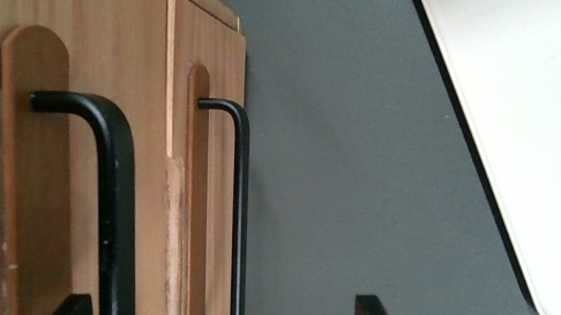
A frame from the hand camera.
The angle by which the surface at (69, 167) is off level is 90°.
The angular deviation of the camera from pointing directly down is 13°.
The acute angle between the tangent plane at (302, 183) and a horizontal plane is 0°.
